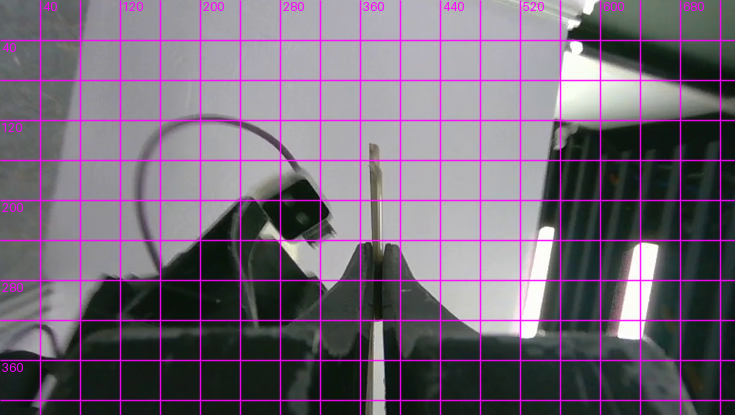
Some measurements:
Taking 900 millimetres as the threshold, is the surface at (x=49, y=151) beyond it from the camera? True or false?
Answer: False.
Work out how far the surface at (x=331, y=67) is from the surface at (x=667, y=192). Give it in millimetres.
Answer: 1745
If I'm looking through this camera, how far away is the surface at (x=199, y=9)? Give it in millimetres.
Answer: 755
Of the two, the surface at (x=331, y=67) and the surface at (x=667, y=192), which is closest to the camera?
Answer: surface at (x=331, y=67)
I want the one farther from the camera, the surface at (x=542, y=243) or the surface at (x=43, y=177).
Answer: surface at (x=542, y=243)
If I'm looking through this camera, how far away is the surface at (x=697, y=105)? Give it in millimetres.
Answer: 1601
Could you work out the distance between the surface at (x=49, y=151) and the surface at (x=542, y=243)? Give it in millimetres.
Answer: 2486
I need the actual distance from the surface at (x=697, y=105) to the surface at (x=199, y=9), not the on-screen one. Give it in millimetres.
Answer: 1854
